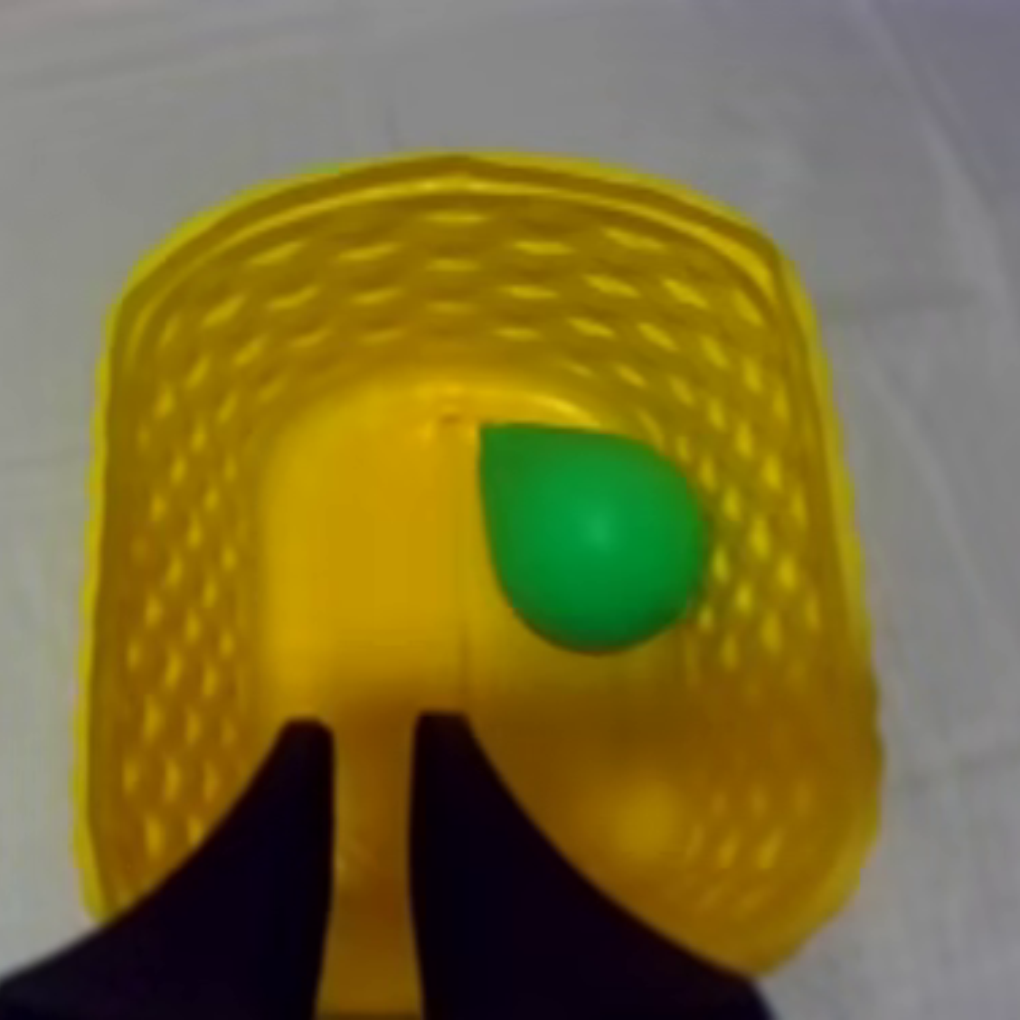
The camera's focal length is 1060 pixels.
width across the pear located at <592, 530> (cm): 6.4
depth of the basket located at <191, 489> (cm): 28.3
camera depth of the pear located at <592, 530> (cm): 28.8
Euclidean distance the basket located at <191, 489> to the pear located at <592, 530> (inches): 4.4
